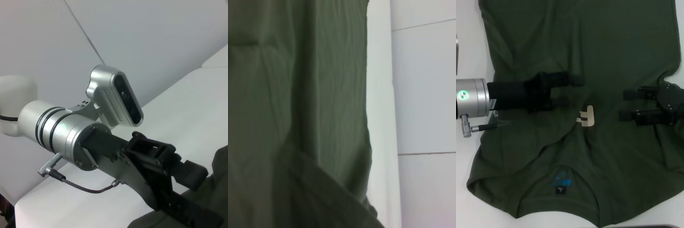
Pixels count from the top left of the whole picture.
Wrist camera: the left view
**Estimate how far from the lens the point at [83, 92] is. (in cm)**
93.9 cm

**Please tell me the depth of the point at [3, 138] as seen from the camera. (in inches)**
33.9 in

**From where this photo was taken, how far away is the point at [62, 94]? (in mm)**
920 mm

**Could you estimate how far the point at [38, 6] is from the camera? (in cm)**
86.3 cm

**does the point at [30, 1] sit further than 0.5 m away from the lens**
Yes

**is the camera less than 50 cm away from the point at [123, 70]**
No

